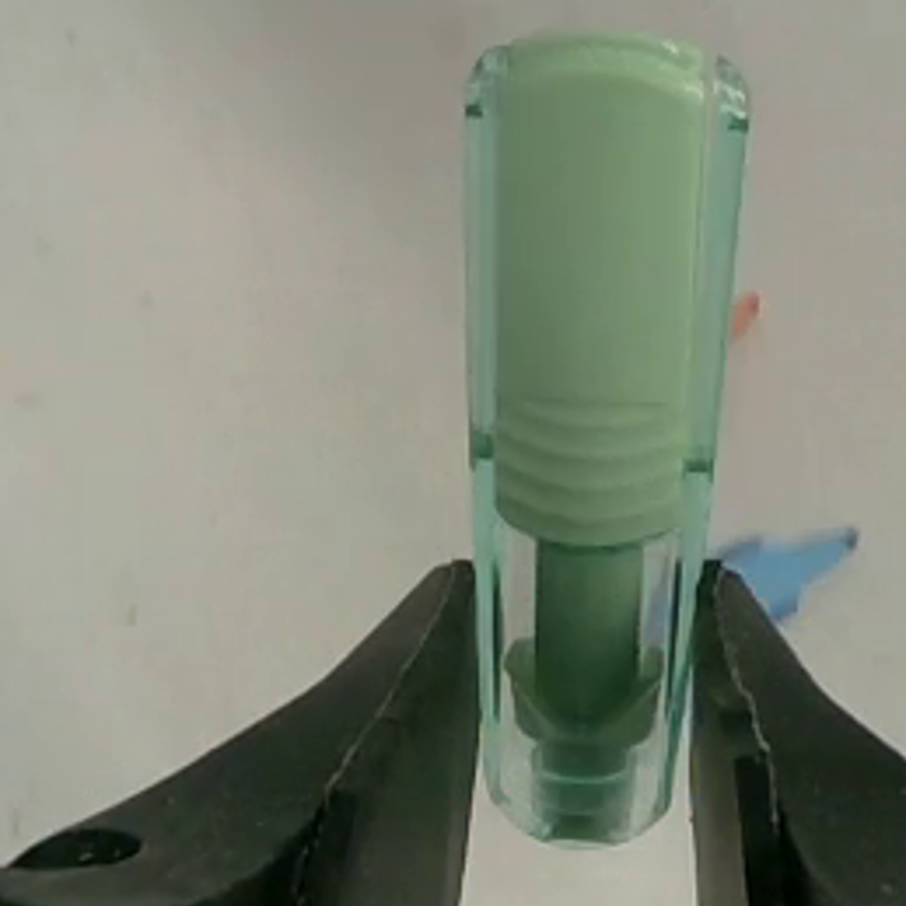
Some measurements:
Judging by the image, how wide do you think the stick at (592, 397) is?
Something like 2.5 cm.
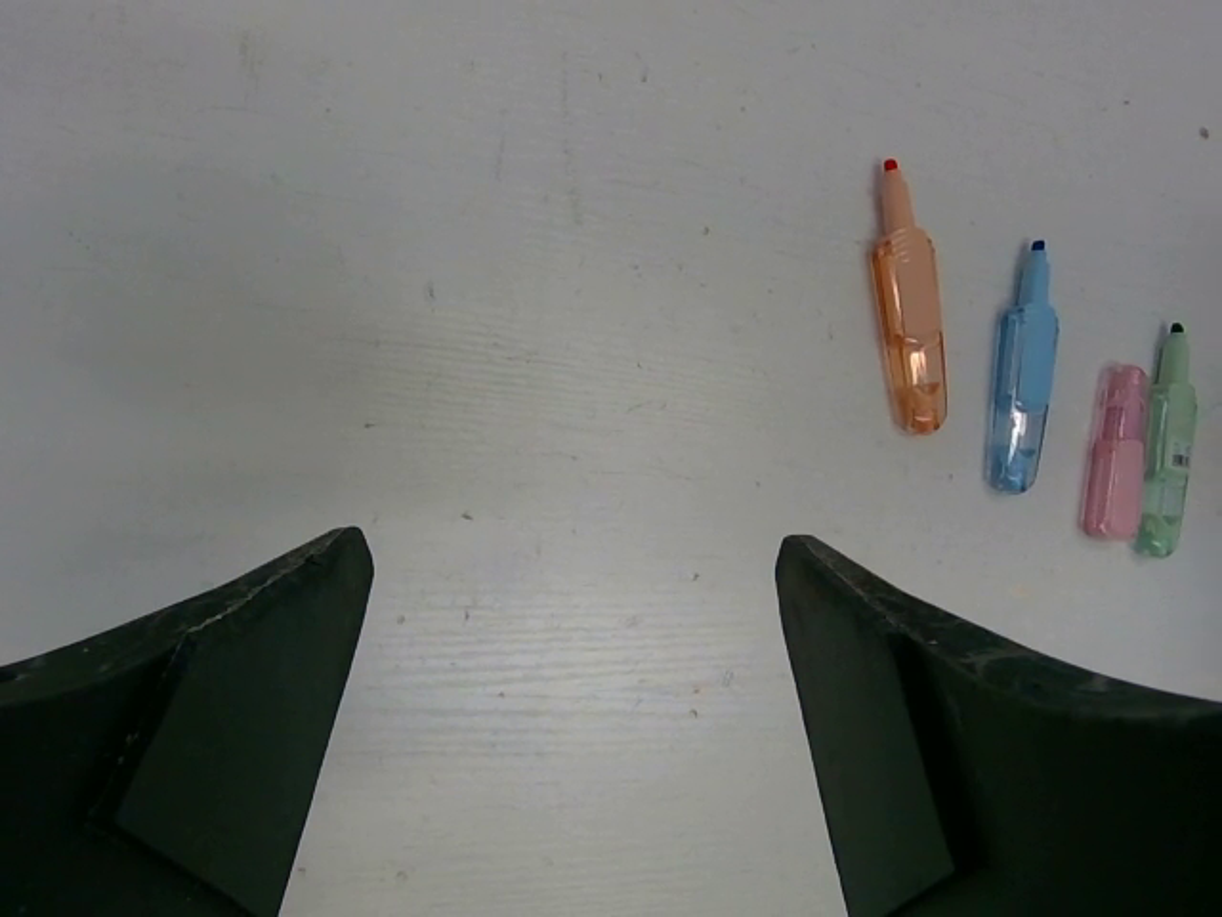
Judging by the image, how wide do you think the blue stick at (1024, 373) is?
Something like 2.6 cm.
